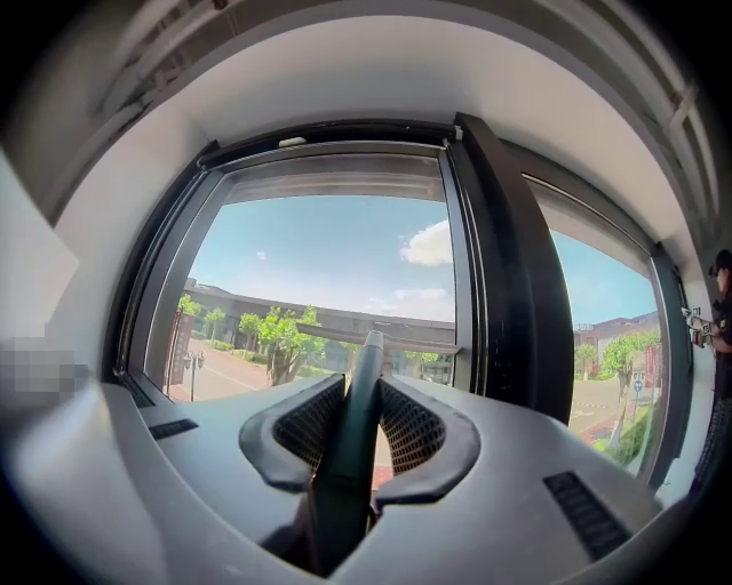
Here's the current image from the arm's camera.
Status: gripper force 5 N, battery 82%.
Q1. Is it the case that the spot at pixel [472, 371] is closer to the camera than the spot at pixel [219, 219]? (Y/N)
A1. Y

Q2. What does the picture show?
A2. A fisheye view from a gripper facing dark-framed windows, with green trees, a road and a blue sky outside and a person at the right edge.

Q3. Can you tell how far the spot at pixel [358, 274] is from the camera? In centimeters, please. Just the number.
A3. 31.2

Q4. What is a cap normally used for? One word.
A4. Shade

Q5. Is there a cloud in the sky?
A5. Yes, there is.

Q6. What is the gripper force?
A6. The gripper force is 5 N.

